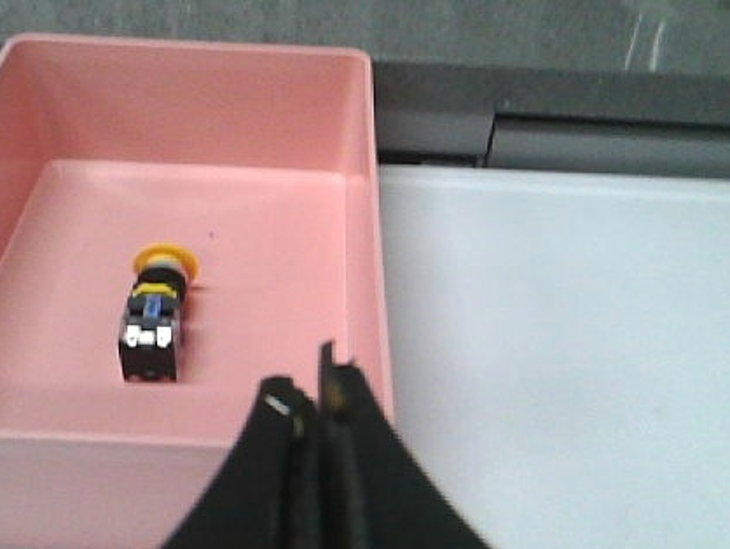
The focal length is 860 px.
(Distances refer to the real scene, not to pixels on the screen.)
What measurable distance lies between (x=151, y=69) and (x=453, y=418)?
29.3 centimetres

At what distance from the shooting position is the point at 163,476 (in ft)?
1.143

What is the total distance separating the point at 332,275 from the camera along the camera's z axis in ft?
1.790

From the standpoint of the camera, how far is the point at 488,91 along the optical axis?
1.966 ft

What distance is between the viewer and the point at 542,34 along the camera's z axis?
0.617 m

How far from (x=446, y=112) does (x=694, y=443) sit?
0.876ft

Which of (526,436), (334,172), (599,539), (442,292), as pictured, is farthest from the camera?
(334,172)

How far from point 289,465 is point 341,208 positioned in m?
0.508

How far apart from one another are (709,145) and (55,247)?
465mm

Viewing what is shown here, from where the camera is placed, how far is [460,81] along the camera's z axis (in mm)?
592

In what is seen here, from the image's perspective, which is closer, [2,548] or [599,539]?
[2,548]

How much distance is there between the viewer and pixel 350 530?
79mm

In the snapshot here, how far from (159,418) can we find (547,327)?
237 millimetres

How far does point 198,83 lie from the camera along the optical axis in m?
0.560

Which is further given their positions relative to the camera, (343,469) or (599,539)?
(599,539)

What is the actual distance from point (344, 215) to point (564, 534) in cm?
24.6

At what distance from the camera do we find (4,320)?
49.2cm

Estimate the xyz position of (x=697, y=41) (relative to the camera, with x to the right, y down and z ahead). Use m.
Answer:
(0.237, -0.167, 0.627)

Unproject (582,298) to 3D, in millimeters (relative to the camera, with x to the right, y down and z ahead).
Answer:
(136, 14, 557)

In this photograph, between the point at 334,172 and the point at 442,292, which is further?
the point at 334,172

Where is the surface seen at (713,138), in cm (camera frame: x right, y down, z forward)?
(24.9, -9.8, 63.7)

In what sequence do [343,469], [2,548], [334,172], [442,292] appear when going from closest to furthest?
[343,469] → [2,548] → [442,292] → [334,172]

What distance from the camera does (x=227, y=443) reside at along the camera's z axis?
0.333m
